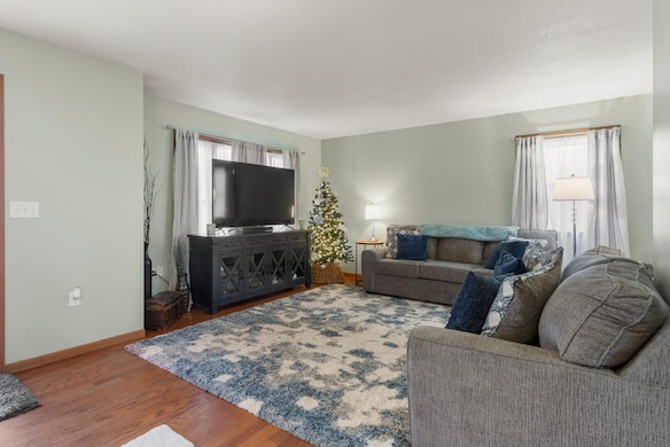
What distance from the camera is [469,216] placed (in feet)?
16.5

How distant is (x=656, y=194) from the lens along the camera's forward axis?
1.83 meters

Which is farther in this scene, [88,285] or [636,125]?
[636,125]

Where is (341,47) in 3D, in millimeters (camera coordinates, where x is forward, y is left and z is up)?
(2731, -48, 1420)

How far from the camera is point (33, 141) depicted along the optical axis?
2.52 meters

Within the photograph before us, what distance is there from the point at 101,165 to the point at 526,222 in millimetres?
4787

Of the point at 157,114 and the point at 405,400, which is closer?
the point at 405,400

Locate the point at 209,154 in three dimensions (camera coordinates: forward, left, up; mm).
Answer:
(4491, 1674, 924)

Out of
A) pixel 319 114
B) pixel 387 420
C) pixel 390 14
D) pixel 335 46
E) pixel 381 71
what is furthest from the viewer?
pixel 319 114

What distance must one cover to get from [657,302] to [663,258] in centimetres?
73

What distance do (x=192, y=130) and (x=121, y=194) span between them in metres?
1.55

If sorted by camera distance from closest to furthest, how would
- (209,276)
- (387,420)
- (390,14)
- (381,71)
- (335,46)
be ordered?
1. (387,420)
2. (390,14)
3. (335,46)
4. (381,71)
5. (209,276)

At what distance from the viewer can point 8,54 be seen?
94.7 inches

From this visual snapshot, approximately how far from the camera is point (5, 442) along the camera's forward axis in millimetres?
1709

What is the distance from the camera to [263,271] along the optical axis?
448cm

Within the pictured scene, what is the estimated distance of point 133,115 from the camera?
122 inches

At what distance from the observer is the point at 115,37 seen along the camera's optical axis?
250cm

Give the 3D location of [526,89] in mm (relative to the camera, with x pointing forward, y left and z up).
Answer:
(3734, -2067, 1451)

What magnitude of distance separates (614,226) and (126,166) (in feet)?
17.2

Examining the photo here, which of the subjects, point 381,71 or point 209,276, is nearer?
point 381,71

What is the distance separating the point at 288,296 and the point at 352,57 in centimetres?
303

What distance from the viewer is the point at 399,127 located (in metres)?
5.52

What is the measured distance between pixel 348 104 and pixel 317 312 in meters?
2.55
